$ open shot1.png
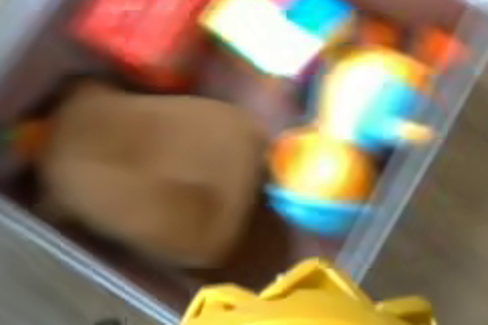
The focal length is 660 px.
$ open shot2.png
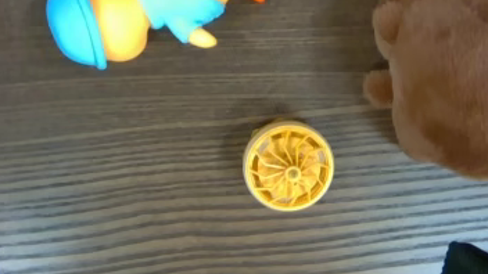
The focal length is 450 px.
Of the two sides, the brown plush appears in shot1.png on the left.
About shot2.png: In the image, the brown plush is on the right.
